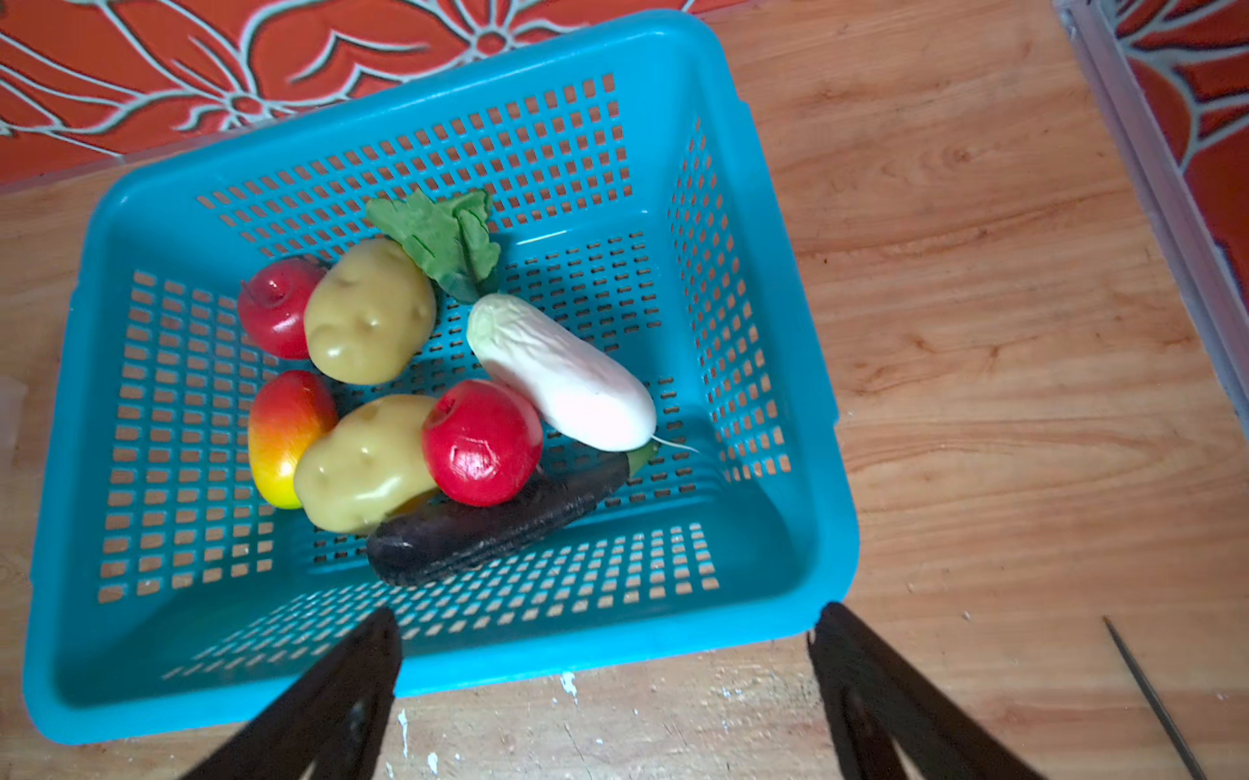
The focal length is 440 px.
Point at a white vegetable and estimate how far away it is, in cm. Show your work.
Position in the image: (592, 399)
Opposite edges: (469, 317), (650, 438)
Apparent span = √((650 − 469)² + (438 − 317)²) = 218 px
Physical span ≈ 12.5 cm
Depth = focal length × physical span / apparent span = 440 × 12.5 / 218 = 25.2 cm
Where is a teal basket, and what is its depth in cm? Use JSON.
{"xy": [197, 594], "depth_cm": 24.1}
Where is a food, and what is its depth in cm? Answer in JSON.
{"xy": [371, 312], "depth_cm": 25.8}
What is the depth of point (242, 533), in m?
0.268
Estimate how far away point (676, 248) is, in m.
0.276
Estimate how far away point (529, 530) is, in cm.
24.1
